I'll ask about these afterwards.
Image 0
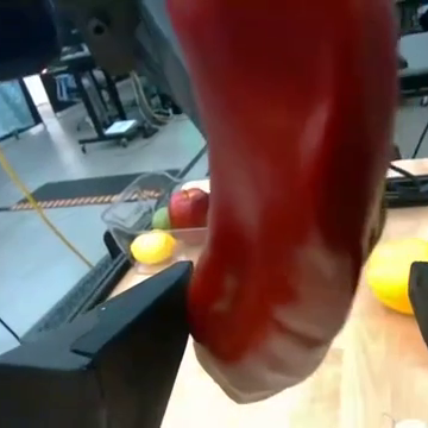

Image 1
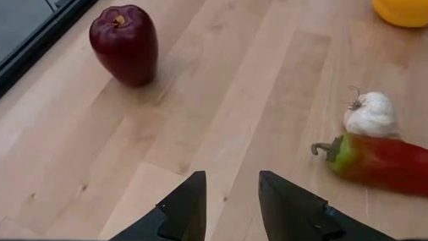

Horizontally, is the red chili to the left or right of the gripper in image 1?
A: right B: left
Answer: A
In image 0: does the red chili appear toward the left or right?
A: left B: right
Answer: B
